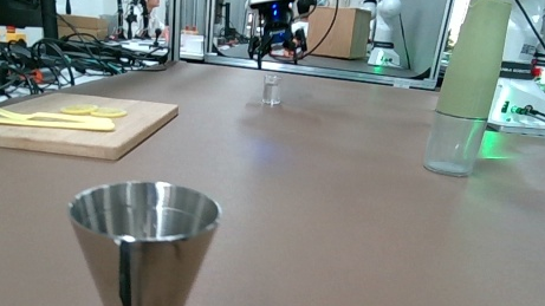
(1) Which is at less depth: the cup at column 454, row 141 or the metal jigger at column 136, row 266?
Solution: The metal jigger.
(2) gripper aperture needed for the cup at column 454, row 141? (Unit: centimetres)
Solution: 6.9cm.
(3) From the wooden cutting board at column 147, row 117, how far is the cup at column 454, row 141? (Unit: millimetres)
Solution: 465mm.
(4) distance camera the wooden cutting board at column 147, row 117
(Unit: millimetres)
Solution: 733mm.
